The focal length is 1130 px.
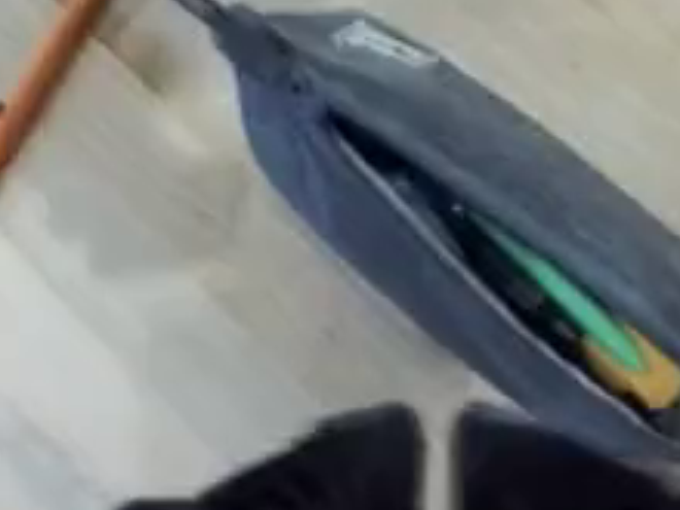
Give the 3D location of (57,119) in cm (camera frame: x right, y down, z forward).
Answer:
(-12.3, -5.8, 51.2)

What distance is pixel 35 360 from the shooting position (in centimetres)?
49.2

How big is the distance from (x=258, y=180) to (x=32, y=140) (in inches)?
4.15

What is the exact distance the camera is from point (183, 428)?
0.471 metres

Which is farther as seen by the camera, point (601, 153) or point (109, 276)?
point (109, 276)

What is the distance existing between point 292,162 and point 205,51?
3.97 inches

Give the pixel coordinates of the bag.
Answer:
[477, 217]

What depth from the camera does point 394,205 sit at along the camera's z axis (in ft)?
1.241

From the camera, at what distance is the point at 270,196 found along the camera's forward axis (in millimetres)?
481

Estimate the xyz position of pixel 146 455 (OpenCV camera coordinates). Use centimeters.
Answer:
(-8.0, 8.4, 47.3)

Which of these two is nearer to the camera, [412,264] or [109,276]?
[412,264]

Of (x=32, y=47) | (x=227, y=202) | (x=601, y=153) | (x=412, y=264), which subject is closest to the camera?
(x=412, y=264)

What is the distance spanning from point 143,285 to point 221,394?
5.8 cm

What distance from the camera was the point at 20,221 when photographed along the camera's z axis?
0.507m

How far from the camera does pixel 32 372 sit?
0.492 m

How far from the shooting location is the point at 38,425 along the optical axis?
0.486 metres

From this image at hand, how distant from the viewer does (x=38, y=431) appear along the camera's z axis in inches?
19.13

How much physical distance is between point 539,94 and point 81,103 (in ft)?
0.652
